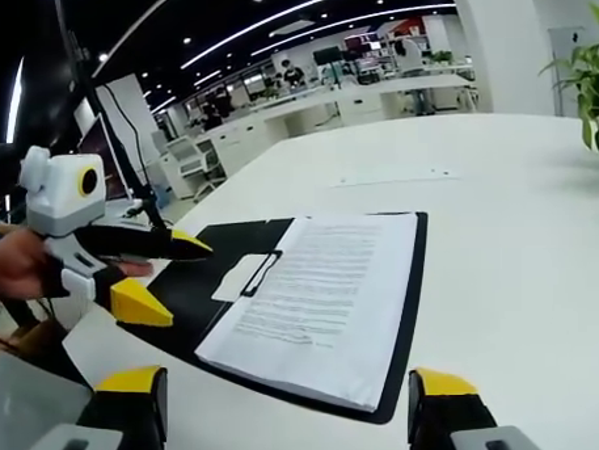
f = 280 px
Give the depth of the surface at 357,167 relative to the camera. In inches, please.
~26.3 in.
hey which is further back, the surface at 354,375 or the surface at 463,68
The surface at 463,68.
Compute the depth of the surface at 397,399 in camera coordinates. In inches, please.
~7.4 in.
